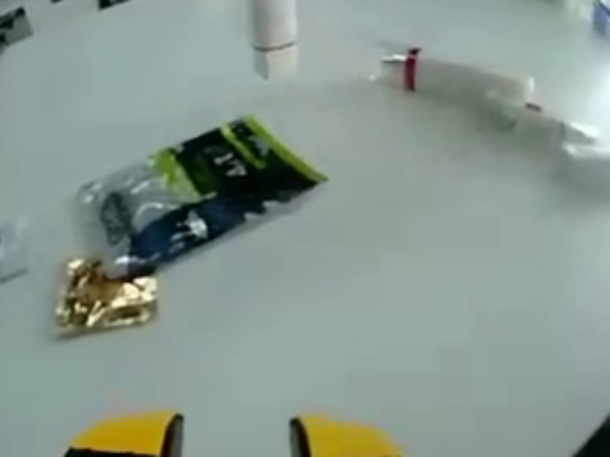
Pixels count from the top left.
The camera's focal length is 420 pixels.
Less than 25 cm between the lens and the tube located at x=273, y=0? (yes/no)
no

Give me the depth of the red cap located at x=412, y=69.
around 37.4 cm

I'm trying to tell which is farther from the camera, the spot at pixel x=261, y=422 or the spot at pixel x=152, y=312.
the spot at pixel x=152, y=312

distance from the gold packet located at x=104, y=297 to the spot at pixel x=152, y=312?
around 3.4 cm

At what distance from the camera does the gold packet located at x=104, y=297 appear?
around 21.9 cm

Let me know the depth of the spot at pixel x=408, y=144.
around 32.3 cm

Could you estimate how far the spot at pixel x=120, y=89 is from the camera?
around 43.8 cm

